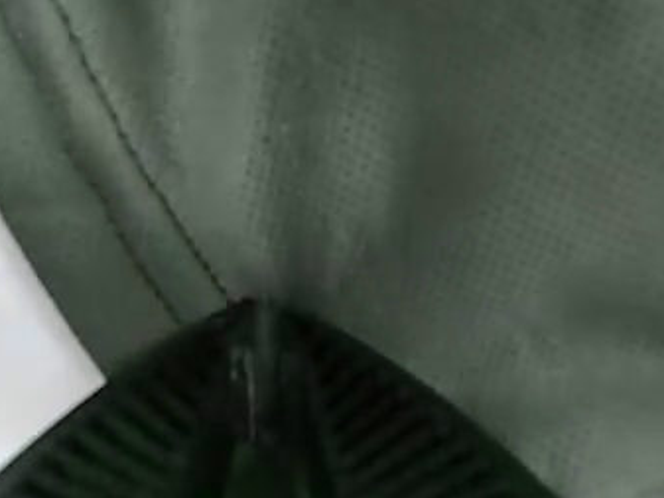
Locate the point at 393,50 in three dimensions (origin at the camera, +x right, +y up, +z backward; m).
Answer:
(0.008, 0.024, -0.108)

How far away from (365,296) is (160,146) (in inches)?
1.33

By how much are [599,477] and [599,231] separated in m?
0.037

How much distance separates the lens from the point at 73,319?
0.122 meters

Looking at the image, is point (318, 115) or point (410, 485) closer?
point (410, 485)

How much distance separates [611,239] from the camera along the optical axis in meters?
0.116

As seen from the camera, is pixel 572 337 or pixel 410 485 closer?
pixel 410 485

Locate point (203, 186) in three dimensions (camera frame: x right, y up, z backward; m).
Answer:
(-0.016, 0.008, -0.113)

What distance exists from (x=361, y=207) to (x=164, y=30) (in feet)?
0.110

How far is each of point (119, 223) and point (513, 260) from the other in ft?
0.170

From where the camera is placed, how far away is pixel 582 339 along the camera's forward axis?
12.3cm

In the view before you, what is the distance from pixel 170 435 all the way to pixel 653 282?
0.066 metres

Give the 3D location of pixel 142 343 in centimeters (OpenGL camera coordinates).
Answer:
(-2.6, -1.3, -12.3)

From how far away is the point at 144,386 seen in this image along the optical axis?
10.4cm

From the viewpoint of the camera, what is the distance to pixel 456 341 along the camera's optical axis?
123 millimetres

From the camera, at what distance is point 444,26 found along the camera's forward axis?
4.19 inches

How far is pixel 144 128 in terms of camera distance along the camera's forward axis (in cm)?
11.1

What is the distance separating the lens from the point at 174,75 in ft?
0.356

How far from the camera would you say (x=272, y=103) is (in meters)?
0.110

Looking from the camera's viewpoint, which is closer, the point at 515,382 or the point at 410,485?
the point at 410,485
